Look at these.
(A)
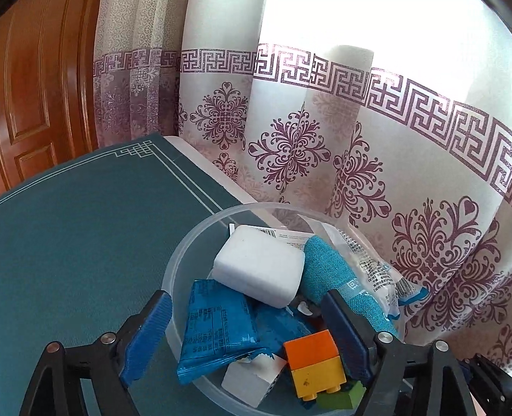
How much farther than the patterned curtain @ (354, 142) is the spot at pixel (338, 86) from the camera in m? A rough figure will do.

~0.04 m

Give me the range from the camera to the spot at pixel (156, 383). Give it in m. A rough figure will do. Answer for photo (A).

~0.11 m

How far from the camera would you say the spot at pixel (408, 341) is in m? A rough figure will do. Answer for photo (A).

~0.17 m

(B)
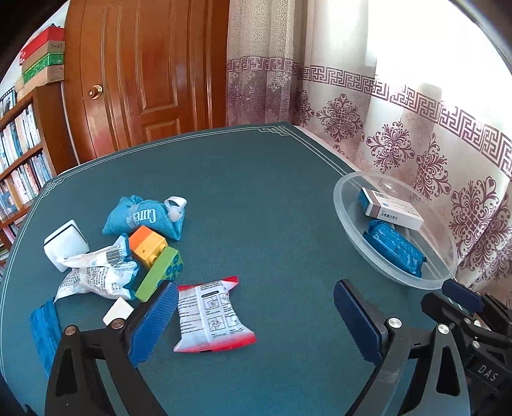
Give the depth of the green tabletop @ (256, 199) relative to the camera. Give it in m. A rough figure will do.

~0.28 m

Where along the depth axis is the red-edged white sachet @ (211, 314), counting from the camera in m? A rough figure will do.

~0.14 m

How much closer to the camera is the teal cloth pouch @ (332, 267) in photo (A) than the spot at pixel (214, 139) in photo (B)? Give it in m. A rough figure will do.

0.27 m

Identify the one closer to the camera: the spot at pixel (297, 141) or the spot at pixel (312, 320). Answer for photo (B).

the spot at pixel (312, 320)

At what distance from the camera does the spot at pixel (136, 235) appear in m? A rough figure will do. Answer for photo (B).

~0.18 m

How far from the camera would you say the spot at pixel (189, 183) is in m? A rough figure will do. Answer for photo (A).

~0.32 m

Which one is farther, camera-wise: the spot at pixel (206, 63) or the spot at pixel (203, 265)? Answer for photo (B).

the spot at pixel (206, 63)

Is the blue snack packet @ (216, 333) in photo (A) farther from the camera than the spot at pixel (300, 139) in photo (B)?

nope

